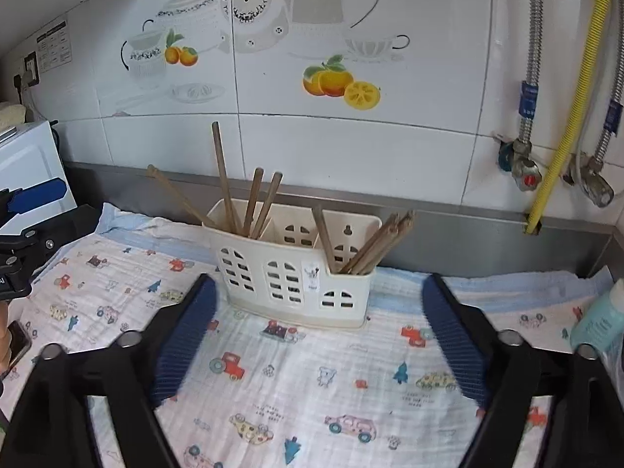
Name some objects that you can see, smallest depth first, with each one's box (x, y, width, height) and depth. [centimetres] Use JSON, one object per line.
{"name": "wooden chopstick", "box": [359, 211, 55, 64], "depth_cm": 19.9}
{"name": "wooden chopstick", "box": [349, 223, 49, 52], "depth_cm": 22.1}
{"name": "metal valve", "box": [498, 139, 44, 53], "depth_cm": 32.1}
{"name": "white plastic utensil holder", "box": [205, 200, 176, 128], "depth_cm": 32.3}

